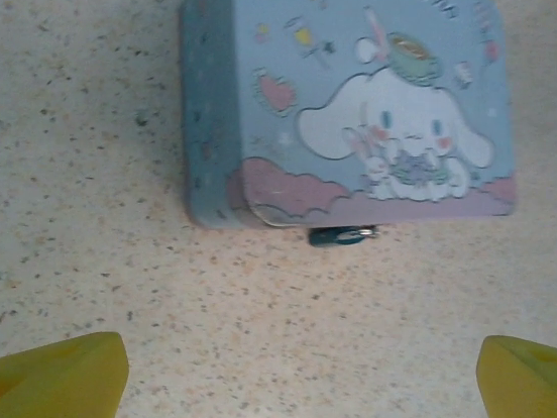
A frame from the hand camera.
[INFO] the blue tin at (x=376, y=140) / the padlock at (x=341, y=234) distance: 6 centimetres
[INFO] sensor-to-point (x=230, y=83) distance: 14 centimetres
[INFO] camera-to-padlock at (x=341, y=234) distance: 21 centimetres
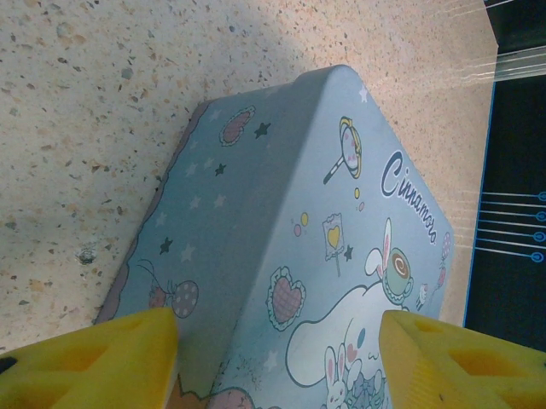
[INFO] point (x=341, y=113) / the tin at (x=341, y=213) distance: 3 centimetres
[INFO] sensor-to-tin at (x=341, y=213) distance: 11 centimetres
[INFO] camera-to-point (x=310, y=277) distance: 10 centimetres
